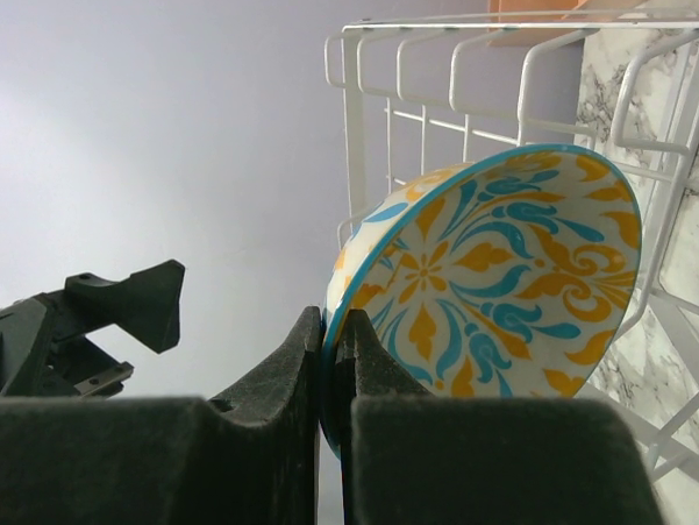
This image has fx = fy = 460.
* **the spot at pixel column 693, row 213 camera range:** 0.252 metres
* **foreground pick, the spot at pixel column 123, row 323 vs the spot at pixel column 286, row 11:** The spot at pixel column 123, row 323
* **the spot at pixel column 223, row 21 range from camera:** 0.535 metres
* **sensor-to-spot at pixel column 350, row 342 distance:** 0.110 metres
* **the spot at pixel column 48, row 43–the spot at pixel column 123, row 323 distance:** 0.460 metres
* **the spot at pixel column 48, row 43 depth:** 0.583 metres
* **the spot at pixel column 507, row 126 depth from viewpoint:** 0.509 metres
